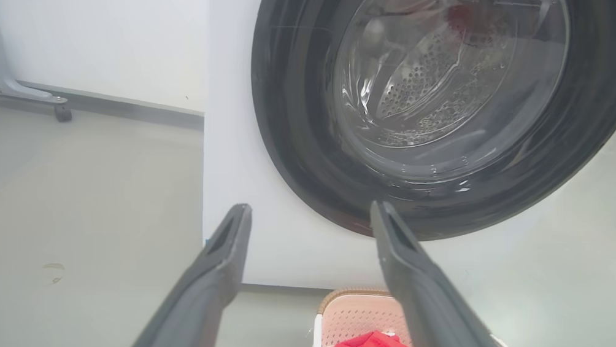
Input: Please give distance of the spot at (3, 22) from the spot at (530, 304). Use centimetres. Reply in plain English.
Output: The vector from the spot at (3, 22) to the spot at (530, 304) has a length of 179.1 centimeters.
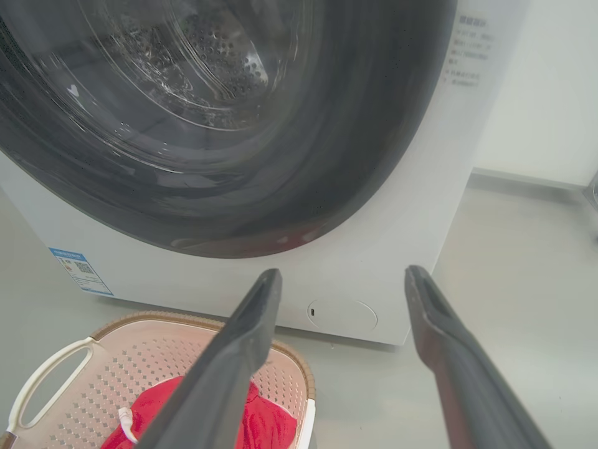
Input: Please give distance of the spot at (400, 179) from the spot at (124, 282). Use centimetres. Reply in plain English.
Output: The vector from the spot at (400, 179) to the spot at (124, 282) has a length of 49.9 centimeters.
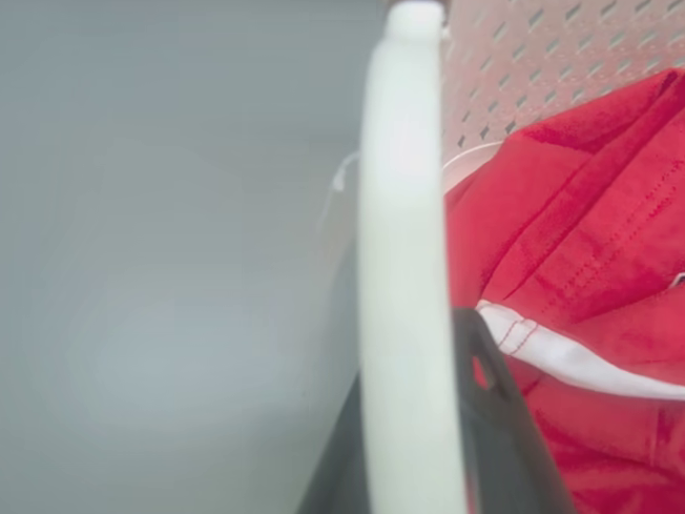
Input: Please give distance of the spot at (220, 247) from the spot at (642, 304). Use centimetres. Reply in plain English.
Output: The vector from the spot at (220, 247) to the spot at (642, 304) has a length of 16.8 centimeters.
